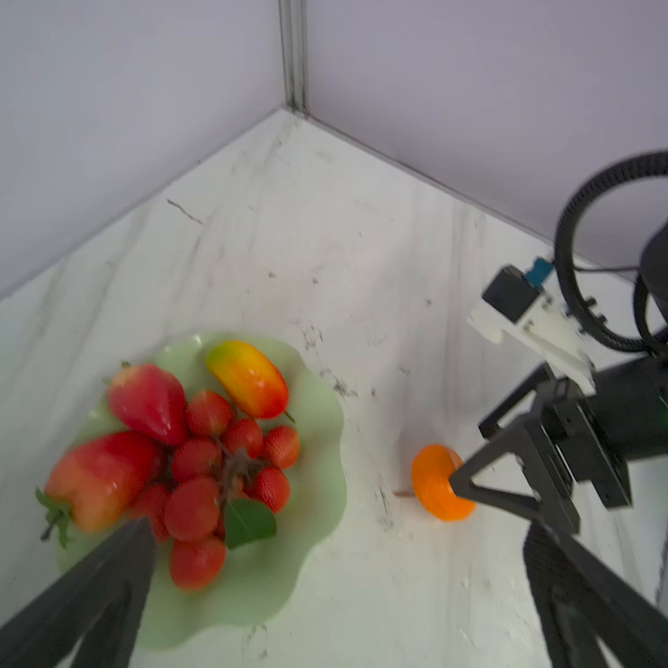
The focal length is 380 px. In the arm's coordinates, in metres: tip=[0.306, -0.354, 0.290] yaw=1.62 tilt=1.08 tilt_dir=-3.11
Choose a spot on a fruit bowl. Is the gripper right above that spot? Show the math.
Fruit bowl: at (250, 590)
Going straight down, the gripper lands at: (330, 592)
Gap right in the picture ≈ -0.058 m
Gap up in the picture ≈ 0.000 m
Picture right, in the arm's axes = (cos(yaw), sin(yaw)) = (cos(1.62), sin(1.62)) = (-0.049, 0.999)
Picture up, in the arm's axes = (-sin(yaw), cos(yaw)) = (-0.999, -0.049)
Move = gap right × picture right + gap up × picture up = -0.058 × (-0.049, 0.999) + 0.000 × (-0.999, -0.049) = (0.003, -0.058) m
Goal = tip + move = (0.306, -0.354) + (0.003, -0.058) = (0.309, -0.412) m
Length of the move = √(0.003² + (-0.058)²) = 0.058 m
Lined up (within 0.02 m)? 0.058 ≥ 0.02, so no
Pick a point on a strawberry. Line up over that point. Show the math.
Strawberry: at (146, 395)
Going straight down, the gripper lands at: (330, 592)
Gap right in the picture ≈ -0.148 m
Gap up in the picture ≈ 0.121 m
Picture right, in the arm's axes = (cos(yaw), sin(yaw)) = (cos(1.62), sin(1.62)) = (-0.049, 0.999)
Picture up, in the arm's axes = (-sin(yaw), cos(yaw)) = (-0.999, -0.049)
Move = gap right × picture right + gap up × picture up = -0.148 × (-0.049, 0.999) + 0.121 × (-0.999, -0.049) = (-0.114, -0.154) m
Goal = tip + move = (0.306, -0.354) + (-0.114, -0.154) = (0.192, -0.508) m
Length of the move = √((-0.114)² + (-0.154)²) = 0.192 m
Lined up to begin with (within 0.02 m)? 0.192 ≥ 0.02, so no
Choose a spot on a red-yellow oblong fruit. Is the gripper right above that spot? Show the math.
Red-yellow oblong fruit: at (254, 383)
Going straight down, the gripper lands at: (330, 592)
Gap right in the picture ≈ -0.067 m
Gap up in the picture ≈ 0.137 m
Picture right, in the arm's axes = (cos(yaw), sin(yaw)) = (cos(1.62), sin(1.62)) = (-0.049, 0.999)
Picture up, in the arm's axes = (-sin(yaw), cos(yaw)) = (-0.999, -0.049)
Move = gap right × picture right + gap up × picture up = -0.067 × (-0.049, 0.999) + 0.137 × (-0.999, -0.049) = (-0.134, -0.074) m
Goal = tip + move = (0.306, -0.354) + (-0.134, -0.074) = (0.172, -0.428) m
Length of the move = √((-0.134)² + (-0.074)²) = 0.153 m
Lined up (within 0.02 m)? 0.153 ≥ 0.02, so no
